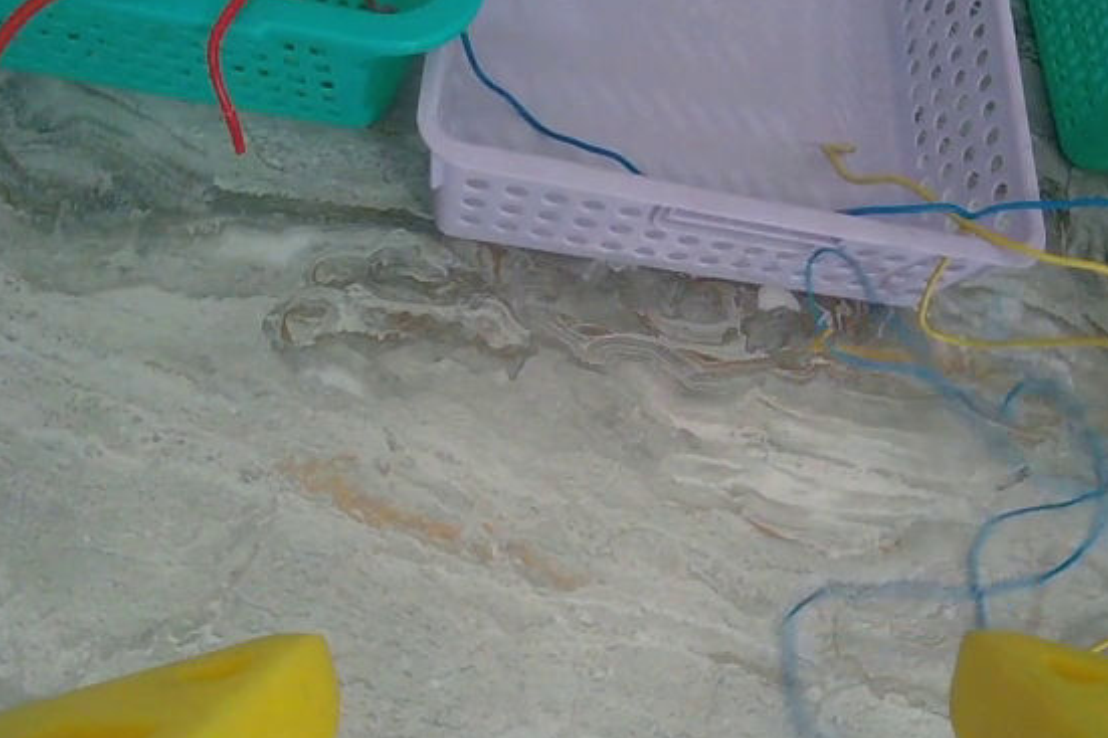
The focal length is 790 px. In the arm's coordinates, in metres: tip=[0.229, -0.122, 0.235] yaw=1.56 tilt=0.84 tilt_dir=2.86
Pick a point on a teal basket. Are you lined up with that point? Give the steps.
Teal basket: pixel (332, 37)
Going straight down, the gripper lands at: (472, 673)
Gap right in the picture ≈ -0.065 m
Gap up in the picture ≈ 0.182 m
Picture right, in the arm's axes = (cos(yaw), sin(yaw)) = (cos(1.56), sin(1.56)) = (0.011, 1.000)
Picture up, in the arm's axes = (-sin(yaw), cos(yaw)) = (-1.000, 0.011)
Move = gap right * picture right + gap up * picture up = -0.065 * (0.011, 1.000) + 0.182 * (-1.000, 0.011) = (-0.183, -0.063) m
Goal = tip + move = (0.229, -0.122) + (-0.183, -0.063) = (0.046, -0.185) m
Distance to move = sqrt((-0.183)^2 + (-0.063)^2) = 0.194 m
Lined up (within 0.02 m)? 0.194 >= 0.02, so no
